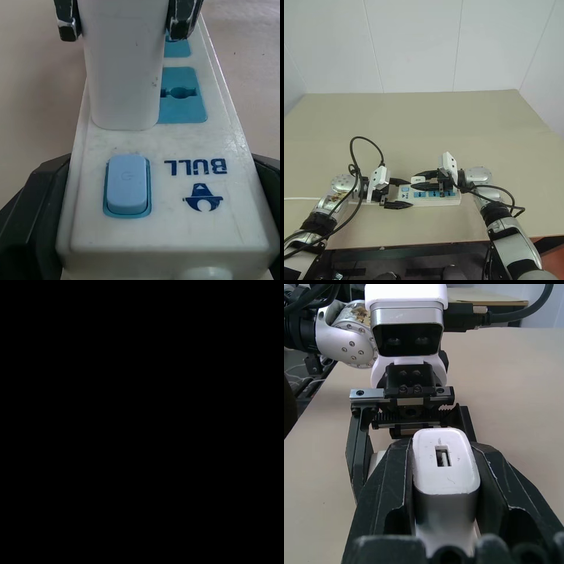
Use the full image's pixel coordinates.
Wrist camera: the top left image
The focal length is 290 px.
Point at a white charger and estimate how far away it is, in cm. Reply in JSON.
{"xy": [123, 44], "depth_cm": 7.2}
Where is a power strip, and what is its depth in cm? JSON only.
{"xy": [167, 206], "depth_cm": 7.9}
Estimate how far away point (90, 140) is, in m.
0.10
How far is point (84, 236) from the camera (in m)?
0.07
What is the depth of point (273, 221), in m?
0.08
